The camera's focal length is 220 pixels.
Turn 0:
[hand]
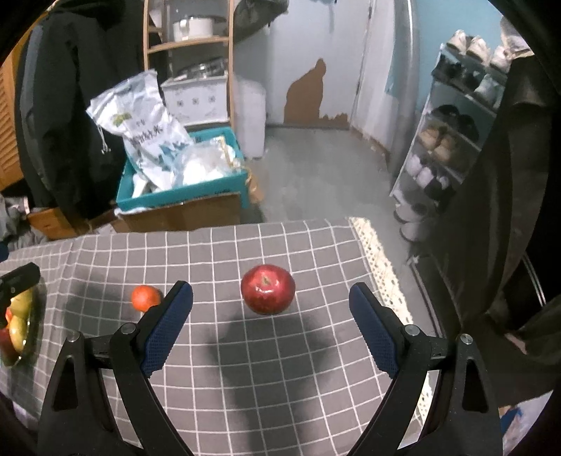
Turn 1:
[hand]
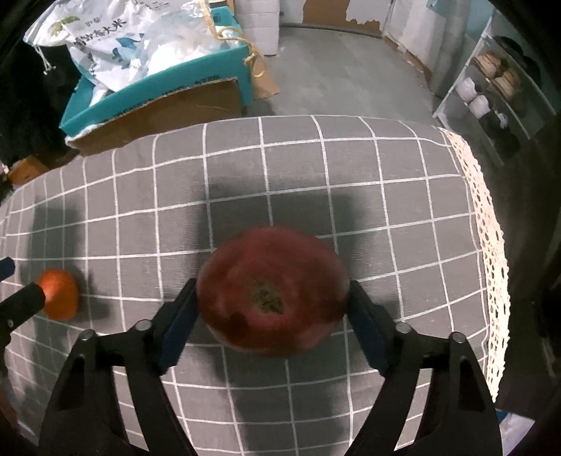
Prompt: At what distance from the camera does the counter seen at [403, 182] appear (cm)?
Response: 13.3 centimeters

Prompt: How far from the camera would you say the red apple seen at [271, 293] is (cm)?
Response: 7.8 centimeters

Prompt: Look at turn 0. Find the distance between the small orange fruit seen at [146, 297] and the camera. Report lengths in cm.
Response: 25.4 centimeters

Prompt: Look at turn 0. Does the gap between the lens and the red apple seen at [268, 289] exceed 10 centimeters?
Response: yes

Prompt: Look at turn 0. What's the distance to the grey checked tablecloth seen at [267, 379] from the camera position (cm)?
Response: 23.0 centimeters

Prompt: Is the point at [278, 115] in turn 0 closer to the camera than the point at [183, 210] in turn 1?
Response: no

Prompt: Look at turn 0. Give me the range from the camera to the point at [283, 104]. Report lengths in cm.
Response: 141.5 centimeters

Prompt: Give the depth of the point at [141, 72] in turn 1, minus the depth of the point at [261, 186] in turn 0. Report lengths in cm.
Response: -80.6 centimeters

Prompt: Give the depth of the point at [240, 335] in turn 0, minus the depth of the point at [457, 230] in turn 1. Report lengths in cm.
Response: 14.9 centimeters

